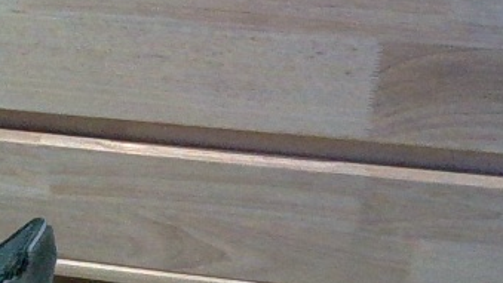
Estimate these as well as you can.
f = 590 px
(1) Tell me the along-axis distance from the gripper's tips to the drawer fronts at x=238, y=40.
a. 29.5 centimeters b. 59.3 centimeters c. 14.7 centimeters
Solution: a.
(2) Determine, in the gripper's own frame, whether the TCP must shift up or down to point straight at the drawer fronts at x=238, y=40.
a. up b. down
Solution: b.
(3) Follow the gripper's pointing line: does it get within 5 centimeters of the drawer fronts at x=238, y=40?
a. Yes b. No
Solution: b.
